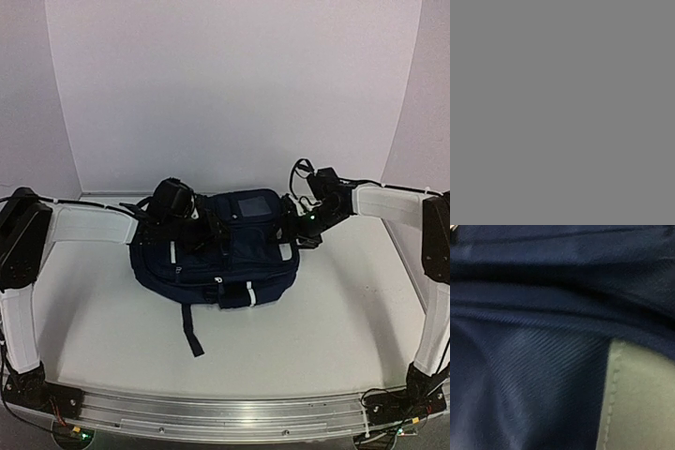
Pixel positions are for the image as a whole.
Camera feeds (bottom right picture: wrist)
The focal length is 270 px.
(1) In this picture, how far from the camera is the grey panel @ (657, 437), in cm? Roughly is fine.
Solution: 7 cm
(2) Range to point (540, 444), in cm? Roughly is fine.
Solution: 10 cm
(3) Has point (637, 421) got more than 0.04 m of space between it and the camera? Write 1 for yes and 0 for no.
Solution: 1
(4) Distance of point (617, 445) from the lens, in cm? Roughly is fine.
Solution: 8 cm
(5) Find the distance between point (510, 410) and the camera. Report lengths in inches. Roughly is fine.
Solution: 4 in
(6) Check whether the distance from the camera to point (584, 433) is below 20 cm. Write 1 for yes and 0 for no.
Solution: 1
